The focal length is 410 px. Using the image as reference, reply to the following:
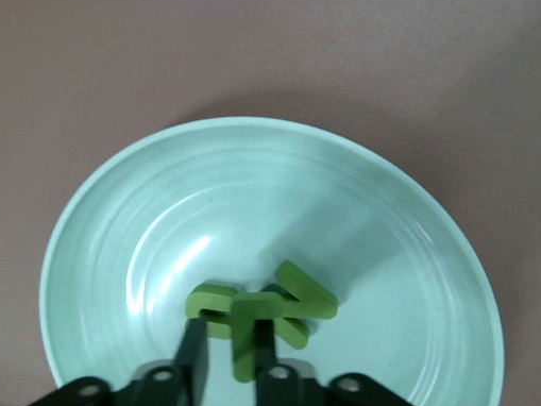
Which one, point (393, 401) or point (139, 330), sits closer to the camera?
point (393, 401)

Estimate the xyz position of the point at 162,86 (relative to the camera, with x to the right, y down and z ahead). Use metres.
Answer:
(-0.051, -0.055, 0.191)

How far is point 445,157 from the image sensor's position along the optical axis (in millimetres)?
176

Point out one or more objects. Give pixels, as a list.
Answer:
- green letter [249,331]

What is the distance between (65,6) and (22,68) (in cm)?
4.0

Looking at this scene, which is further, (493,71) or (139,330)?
(139,330)

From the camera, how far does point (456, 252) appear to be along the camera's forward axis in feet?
0.549

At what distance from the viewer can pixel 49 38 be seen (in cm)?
19.6

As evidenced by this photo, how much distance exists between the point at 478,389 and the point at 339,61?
0.148 metres

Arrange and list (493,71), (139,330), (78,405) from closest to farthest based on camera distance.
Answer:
(78,405) < (493,71) < (139,330)

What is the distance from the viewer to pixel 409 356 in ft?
0.632

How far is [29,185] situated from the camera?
220mm

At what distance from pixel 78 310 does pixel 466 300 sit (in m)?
0.177

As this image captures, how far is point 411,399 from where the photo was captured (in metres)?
0.194

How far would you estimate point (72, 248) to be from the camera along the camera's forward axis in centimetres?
18.7

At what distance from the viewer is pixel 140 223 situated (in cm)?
19.5

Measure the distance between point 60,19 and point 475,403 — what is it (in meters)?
0.254

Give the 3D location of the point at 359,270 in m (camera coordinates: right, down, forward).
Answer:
(0.040, 0.030, 0.188)
